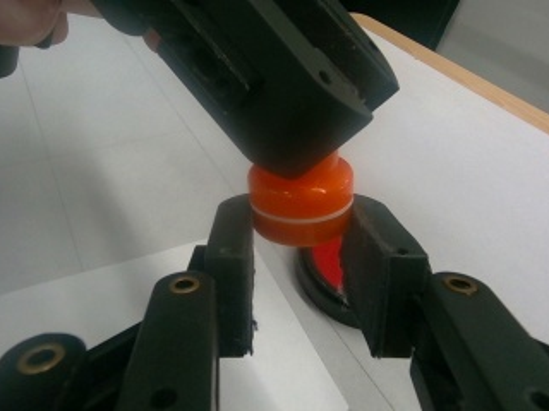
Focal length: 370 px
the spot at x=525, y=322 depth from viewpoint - 19cm
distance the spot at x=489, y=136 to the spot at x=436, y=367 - 31cm
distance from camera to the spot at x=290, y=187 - 9cm
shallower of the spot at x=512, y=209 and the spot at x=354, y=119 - the spot at x=354, y=119
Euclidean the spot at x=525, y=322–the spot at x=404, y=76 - 28cm
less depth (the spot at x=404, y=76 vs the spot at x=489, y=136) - the spot at x=489, y=136
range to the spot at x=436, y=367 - 7cm
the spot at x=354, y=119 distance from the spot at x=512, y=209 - 24cm
